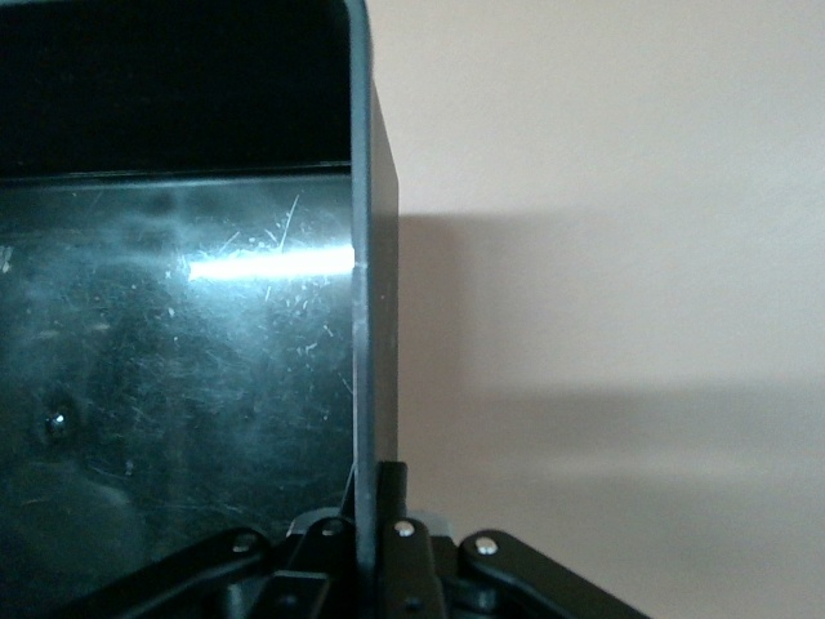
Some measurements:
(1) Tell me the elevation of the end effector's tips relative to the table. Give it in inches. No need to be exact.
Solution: I'd estimate 4 inches.
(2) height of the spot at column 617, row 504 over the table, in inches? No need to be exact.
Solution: Its height is 0 inches.
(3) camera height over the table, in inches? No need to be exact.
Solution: The camera is at 10 inches.
